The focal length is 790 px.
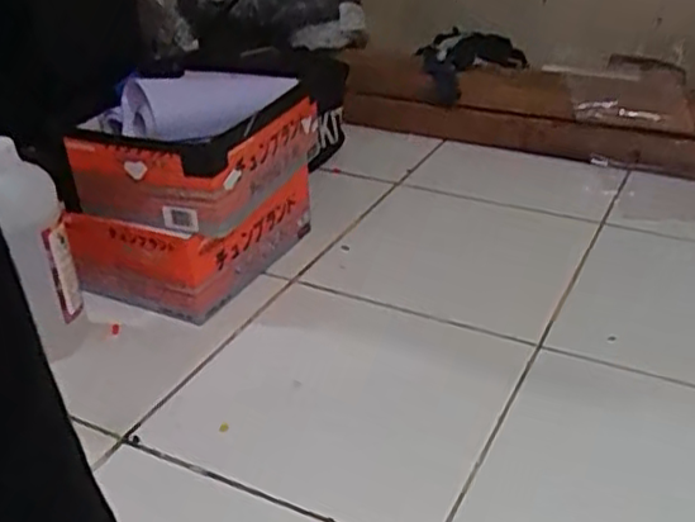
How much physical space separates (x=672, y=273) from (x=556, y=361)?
30.3cm

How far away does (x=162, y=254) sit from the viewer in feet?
2.77

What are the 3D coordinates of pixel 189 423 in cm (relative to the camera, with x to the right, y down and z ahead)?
(-14.8, 15.2, 73.9)

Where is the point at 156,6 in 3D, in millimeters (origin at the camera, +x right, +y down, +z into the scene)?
(-280, -372, 1156)

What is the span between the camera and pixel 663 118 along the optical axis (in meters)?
1.17

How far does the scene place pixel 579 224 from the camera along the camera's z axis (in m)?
1.08

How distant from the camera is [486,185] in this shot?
1182 millimetres

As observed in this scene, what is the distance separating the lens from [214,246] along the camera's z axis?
0.85 m

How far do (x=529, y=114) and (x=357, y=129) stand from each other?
312 millimetres

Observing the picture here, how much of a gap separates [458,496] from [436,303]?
411mm

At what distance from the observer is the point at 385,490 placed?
65.5 cm

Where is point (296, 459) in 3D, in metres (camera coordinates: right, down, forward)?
(-0.044, 0.174, 0.692)

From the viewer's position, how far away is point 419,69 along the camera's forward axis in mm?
1354

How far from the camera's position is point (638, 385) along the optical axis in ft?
2.62

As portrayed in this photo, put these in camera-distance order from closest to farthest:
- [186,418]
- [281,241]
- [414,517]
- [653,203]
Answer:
[414,517] → [186,418] → [281,241] → [653,203]

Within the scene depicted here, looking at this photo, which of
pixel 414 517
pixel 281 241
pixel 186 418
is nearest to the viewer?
pixel 414 517

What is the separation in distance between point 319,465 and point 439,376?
181mm

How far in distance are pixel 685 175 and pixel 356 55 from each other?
0.61 metres

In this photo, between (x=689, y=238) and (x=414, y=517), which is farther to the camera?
(x=689, y=238)

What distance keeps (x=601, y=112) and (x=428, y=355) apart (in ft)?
1.86

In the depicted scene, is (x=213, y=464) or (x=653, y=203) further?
(x=653, y=203)

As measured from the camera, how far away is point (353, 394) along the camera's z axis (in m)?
0.77

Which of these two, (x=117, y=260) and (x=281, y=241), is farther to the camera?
(x=281, y=241)
